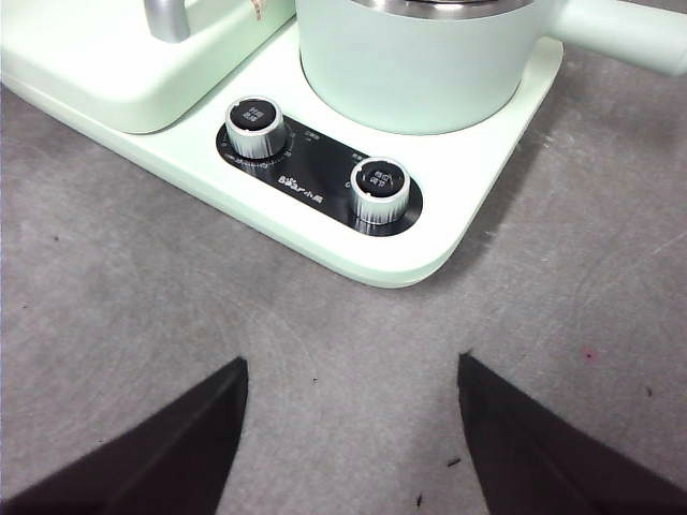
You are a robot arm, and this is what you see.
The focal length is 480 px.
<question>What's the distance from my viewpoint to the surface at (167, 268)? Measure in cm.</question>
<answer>31.6 cm</answer>
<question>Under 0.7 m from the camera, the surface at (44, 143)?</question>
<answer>Yes</answer>
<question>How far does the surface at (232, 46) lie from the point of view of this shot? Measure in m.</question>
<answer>0.316 m</answer>
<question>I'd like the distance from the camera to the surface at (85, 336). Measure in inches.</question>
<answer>11.5 in</answer>
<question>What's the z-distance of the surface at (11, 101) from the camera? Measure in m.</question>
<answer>0.388 m</answer>
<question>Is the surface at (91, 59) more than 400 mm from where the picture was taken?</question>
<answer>No</answer>
